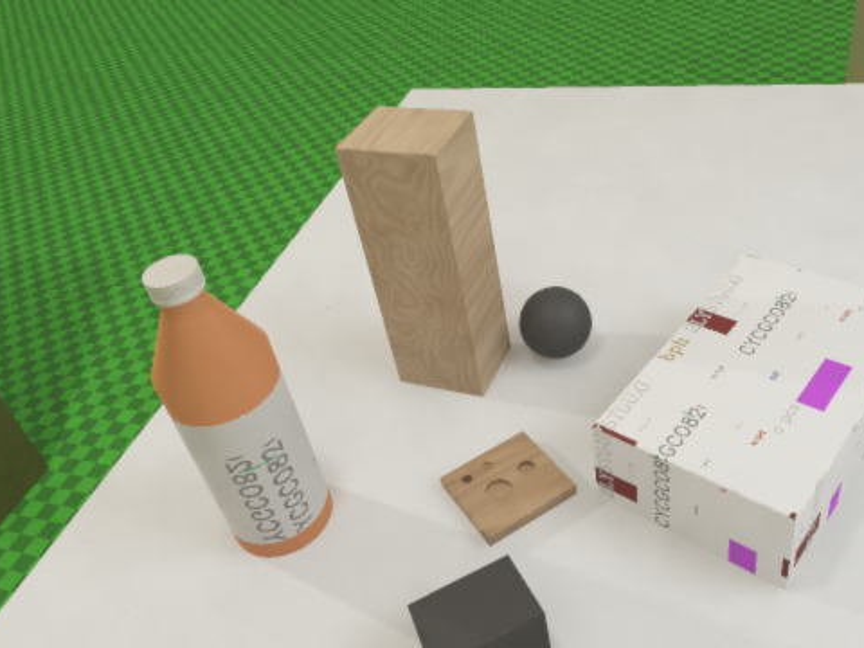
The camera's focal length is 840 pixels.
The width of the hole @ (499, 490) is 0.7 inches.
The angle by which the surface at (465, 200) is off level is 90 deg.
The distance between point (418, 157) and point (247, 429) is 7.6 inches.
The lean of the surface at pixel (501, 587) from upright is 90 deg.
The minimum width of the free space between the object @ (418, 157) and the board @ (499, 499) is 2.2 inches.
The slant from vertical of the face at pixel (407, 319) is 0 deg.
